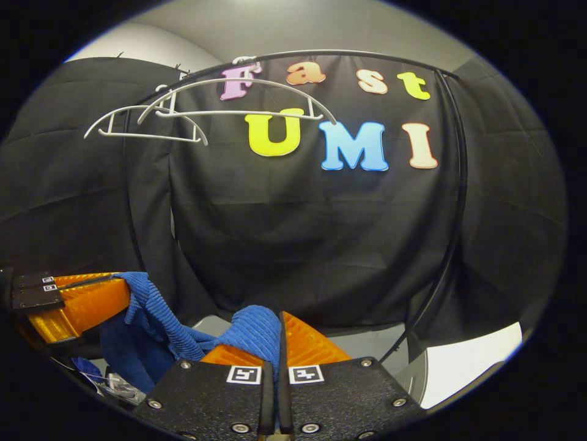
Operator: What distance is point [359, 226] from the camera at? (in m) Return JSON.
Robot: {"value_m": 0.922}
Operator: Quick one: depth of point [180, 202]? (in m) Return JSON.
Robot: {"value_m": 1.010}
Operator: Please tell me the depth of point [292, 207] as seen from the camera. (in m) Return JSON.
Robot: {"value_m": 0.954}
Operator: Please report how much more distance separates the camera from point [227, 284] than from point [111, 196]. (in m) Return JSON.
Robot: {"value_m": 0.422}
